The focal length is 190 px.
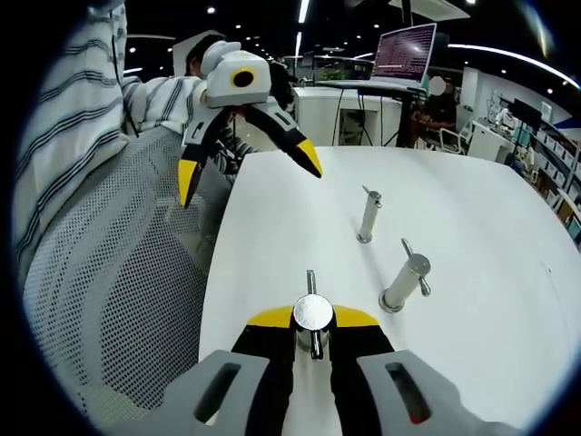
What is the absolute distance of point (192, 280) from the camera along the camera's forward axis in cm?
20.4

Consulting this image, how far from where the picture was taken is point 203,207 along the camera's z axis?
0.26 meters

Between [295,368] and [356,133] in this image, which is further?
[356,133]

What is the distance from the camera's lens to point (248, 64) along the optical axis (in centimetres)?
14.7

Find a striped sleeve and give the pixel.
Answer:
(64, 119)

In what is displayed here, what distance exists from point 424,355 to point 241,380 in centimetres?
15.9

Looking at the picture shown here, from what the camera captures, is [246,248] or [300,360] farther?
[246,248]

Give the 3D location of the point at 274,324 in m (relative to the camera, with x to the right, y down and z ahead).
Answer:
(-0.014, 0.052, 0.088)

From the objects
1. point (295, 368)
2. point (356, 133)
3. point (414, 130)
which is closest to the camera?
point (295, 368)

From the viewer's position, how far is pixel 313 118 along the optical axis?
1.77m

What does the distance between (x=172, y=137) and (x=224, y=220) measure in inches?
6.29

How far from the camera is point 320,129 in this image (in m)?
1.86

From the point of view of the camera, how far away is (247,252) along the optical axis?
212 mm

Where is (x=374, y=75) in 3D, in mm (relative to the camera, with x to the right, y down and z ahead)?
(286, -587, 563)

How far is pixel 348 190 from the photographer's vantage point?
297mm

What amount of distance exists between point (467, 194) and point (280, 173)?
1.280 feet

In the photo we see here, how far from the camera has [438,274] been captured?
0.17m

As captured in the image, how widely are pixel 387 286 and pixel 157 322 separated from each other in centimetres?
24.6
